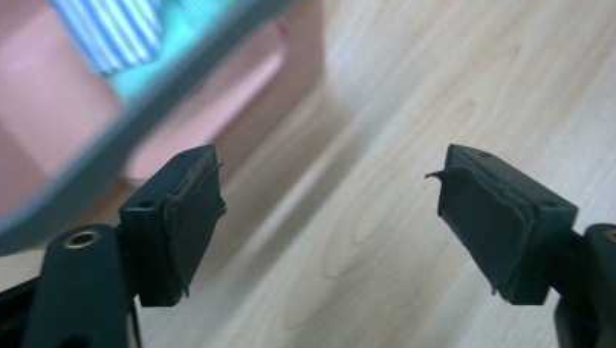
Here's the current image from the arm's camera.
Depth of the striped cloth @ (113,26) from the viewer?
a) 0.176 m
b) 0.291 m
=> a
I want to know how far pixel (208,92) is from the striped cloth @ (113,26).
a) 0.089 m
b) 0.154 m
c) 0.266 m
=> a
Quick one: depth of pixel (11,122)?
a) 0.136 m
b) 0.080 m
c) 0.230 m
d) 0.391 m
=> c
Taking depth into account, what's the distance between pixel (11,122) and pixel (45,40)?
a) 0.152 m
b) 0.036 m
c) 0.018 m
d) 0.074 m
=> d
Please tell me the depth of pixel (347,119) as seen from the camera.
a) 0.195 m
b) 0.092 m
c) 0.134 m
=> a
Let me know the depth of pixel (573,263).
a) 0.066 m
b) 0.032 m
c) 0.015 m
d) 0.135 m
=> a
